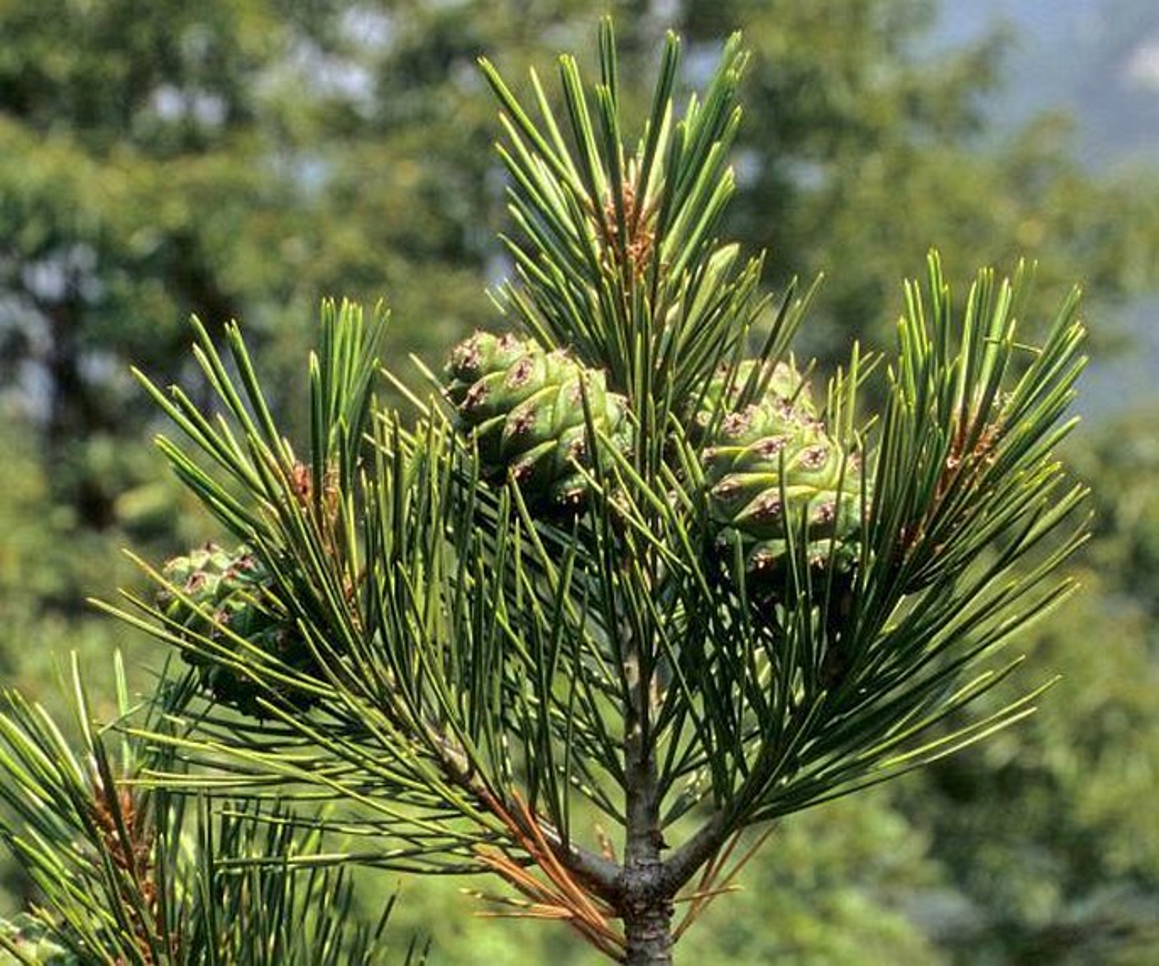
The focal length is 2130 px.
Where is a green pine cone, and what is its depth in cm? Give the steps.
Pixel: (782, 491)
Edge pixels: (757, 403), (812, 565)
Size in the image = sqrt((812 - 757)**2 + (565 - 403)**2) = 171 px
Actual size ~ 6.3 cm
Distance from the camera = focal length * actual size / size in the image = 2130 * 6.3 / 171 = 78.5 cm
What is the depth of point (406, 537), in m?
0.814
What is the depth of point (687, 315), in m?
0.884
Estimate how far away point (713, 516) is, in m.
0.790
